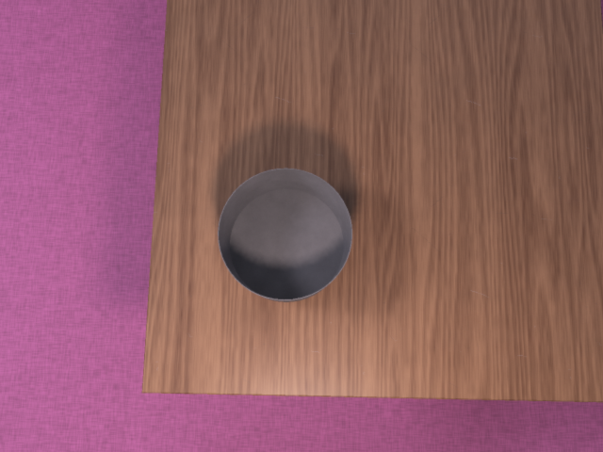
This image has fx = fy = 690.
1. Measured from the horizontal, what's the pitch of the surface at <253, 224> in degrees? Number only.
0
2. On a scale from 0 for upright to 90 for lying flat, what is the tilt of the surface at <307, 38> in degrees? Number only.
90
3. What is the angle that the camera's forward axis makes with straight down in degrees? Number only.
11
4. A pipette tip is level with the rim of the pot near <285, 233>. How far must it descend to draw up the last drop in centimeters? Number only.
10.7
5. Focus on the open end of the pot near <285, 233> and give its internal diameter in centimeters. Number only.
21.7
